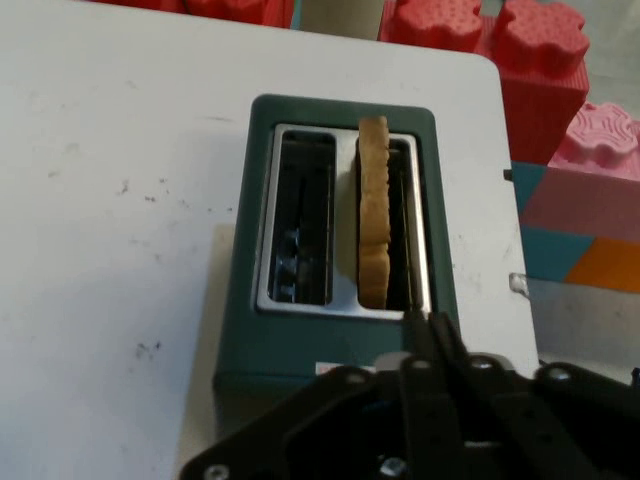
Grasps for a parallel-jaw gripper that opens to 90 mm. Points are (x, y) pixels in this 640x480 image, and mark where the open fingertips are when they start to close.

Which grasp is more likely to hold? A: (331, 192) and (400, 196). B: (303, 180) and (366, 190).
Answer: A

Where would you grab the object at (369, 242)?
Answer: [[334, 197], [398, 199]]

